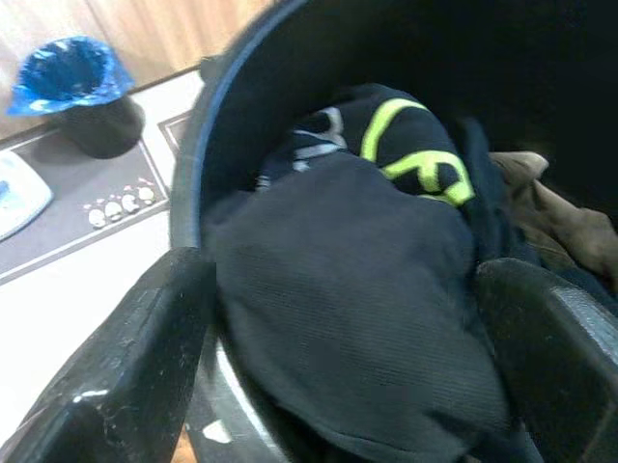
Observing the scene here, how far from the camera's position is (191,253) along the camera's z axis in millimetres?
92

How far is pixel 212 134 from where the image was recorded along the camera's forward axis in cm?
16.4

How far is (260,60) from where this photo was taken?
19.2 cm

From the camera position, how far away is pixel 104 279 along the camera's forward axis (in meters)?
0.81

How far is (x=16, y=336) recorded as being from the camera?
30.13 inches

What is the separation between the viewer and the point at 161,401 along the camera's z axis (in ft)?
0.23

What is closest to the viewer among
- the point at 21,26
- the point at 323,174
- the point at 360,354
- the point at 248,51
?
the point at 360,354

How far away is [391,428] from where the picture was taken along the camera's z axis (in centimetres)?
8.8

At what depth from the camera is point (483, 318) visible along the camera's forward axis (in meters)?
0.09

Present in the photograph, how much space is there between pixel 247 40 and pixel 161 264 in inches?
5.43

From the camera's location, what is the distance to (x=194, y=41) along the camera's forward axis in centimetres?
99.3

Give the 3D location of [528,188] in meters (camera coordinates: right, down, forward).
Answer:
(0.210, -0.041, 0.381)

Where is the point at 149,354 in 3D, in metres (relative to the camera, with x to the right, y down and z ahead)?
(-0.027, 0.020, 0.063)

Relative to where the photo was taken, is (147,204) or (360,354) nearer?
(360,354)

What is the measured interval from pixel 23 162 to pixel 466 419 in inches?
42.22

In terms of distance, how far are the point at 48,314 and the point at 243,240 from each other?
861 mm

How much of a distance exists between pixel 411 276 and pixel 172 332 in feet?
0.21

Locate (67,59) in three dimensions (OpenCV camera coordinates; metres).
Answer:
(-0.548, -0.380, 0.864)

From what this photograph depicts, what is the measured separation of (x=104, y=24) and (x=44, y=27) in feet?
0.38

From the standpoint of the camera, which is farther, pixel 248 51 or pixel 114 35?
pixel 114 35

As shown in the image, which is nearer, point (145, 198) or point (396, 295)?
point (396, 295)

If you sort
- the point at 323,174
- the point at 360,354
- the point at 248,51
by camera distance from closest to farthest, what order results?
the point at 360,354
the point at 323,174
the point at 248,51

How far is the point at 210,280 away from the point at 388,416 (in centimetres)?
5.1
